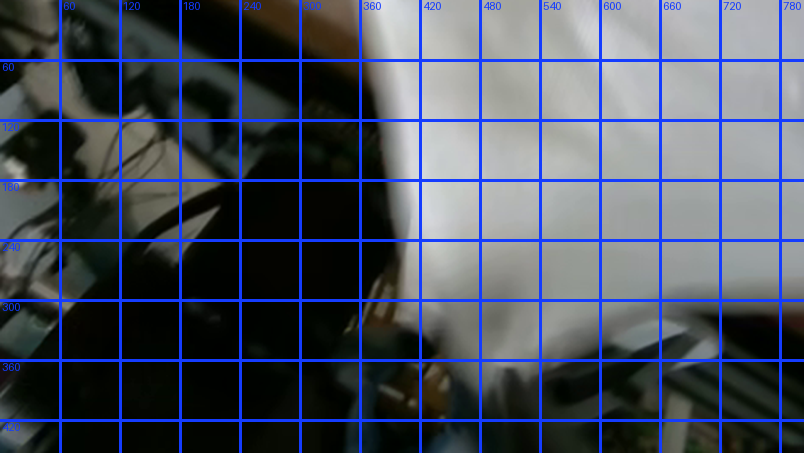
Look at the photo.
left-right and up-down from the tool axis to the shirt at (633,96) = Right: 59mm / up: 33mm
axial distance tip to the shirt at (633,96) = 72mm
